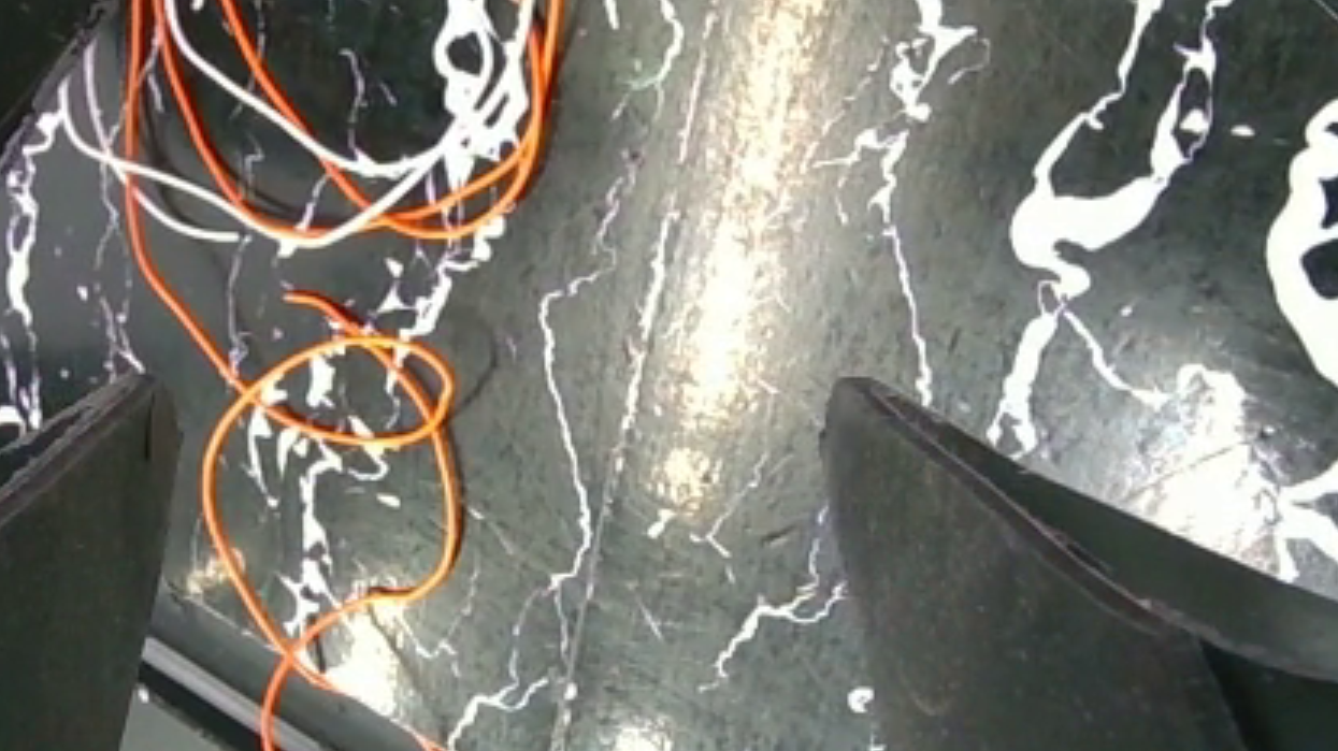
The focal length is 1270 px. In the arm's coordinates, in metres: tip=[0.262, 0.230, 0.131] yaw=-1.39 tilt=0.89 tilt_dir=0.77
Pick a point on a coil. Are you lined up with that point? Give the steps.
Coil: at (336, 37)
Spot straight below the gripper: (843, 253)
Error right in the picture ~ -0.126 m
Error up in the picture ~ 0.041 m
Picture right, in the arm's axes = (cos(yaw), sin(yaw)) = (cos(-1.39), sin(-1.39)) = (0.180, -0.984)
Picture up, in the arm's axes = (-sin(yaw), cos(yaw)) = (0.984, 0.180)
Move = error right * picture right + error up * picture up = -0.126 * (0.180, -0.984) + 0.041 * (0.984, 0.180) = (0.018, 0.131) m
New position = tip + move = (0.262, 0.230) + (0.018, 0.131) = (0.280, 0.361) m
Distance to move = sqrt(0.018**2 + 0.131**2) = 0.132 m
Lined up (within 0.02 m)? 0.132 >= 0.02, so no
